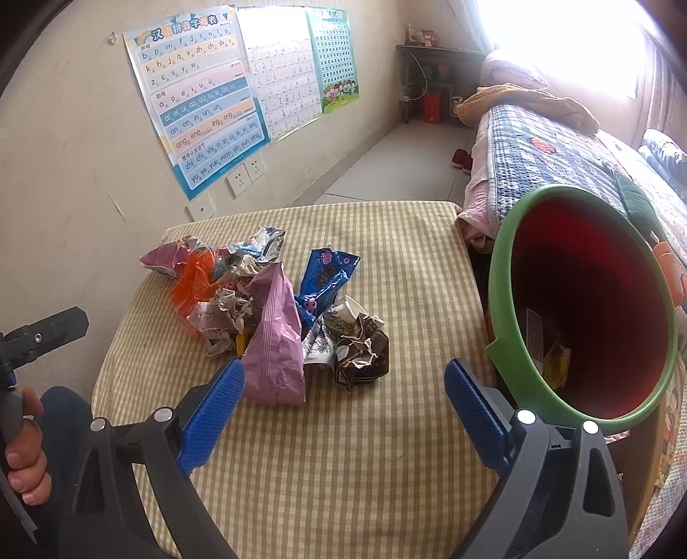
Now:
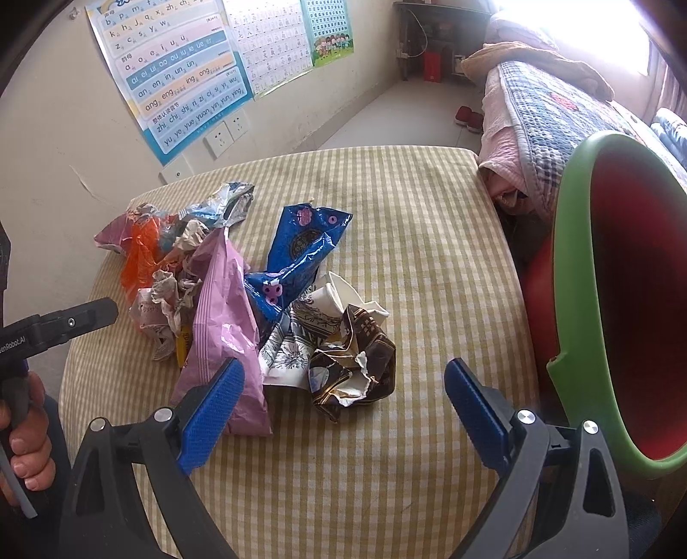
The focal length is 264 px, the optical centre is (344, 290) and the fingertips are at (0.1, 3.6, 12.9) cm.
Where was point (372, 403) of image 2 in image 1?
[373, 381]
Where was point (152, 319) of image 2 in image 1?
[212, 324]
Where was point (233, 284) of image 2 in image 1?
[287, 299]
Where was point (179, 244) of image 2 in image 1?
[237, 272]
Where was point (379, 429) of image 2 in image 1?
[379, 399]
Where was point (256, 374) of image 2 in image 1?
[300, 356]
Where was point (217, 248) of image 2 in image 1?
[276, 275]
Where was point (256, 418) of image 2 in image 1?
[297, 388]
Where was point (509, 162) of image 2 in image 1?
[479, 213]
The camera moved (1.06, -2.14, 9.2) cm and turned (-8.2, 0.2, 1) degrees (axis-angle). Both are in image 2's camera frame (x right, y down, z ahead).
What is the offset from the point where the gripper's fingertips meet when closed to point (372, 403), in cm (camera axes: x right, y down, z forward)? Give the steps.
Match in image 1: (373, 381)
Lens distortion: small
Without the rotation = (373, 381) rotated by (8.2, -0.2, -1) degrees = (372, 340)
Shift in y = 340 - 403 = -63 px
Pixels from centre = 340 - 290 = 50 px
Depth = (focal length * move down - pixels from centre * move ahead) / shift = (264 * (-2.14) - 50 * 9.2) / (-63) = (-564.96 - 460) / (-63) = -1024.96 / (-63) = 16.3 cm
Right of the camera ~ 1.8 cm
Down from the camera ~ 7.5 cm
Offset = (right, down, depth) - fingertips = (1.8, 7.5, 16.3) - (0.1, 3.6, 12.9) = (1.7, 3.9, 3.4) cm
Would closing now pinch that exact spot? no
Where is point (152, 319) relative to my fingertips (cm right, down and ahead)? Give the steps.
Match in image 1: (212, 324)
Lens distortion: too large to triangulate
Depth by eye ~ 17.3 cm
Right of the camera ~ -15.6 cm
Down from the camera ~ 2.4 cm
Offset = (right, down, depth) - fingertips = (-15.6, 2.4, 17.3) - (0.1, 3.6, 12.9) = (-15.7, -1.2, 4.4) cm
Would closing now pinch that exact spot? no
